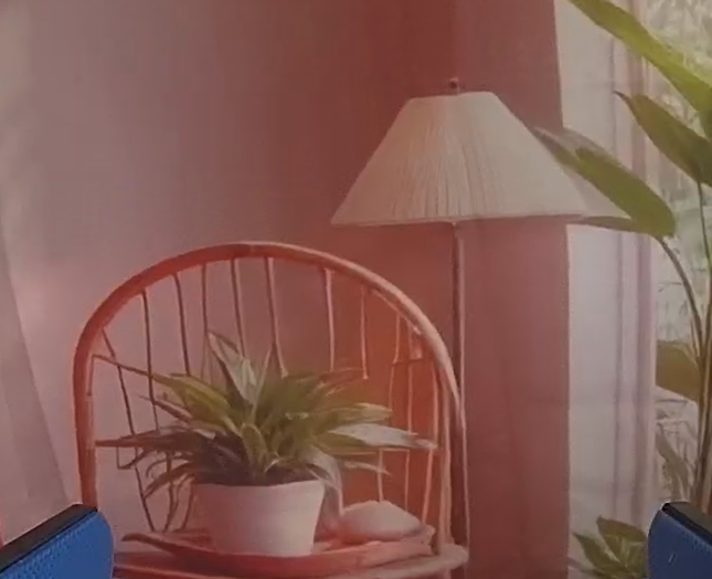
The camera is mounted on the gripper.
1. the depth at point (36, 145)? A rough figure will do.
Approximately 0.79m.
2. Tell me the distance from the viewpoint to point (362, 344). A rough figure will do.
Roughly 0.82m.
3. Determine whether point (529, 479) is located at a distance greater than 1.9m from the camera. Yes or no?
No.
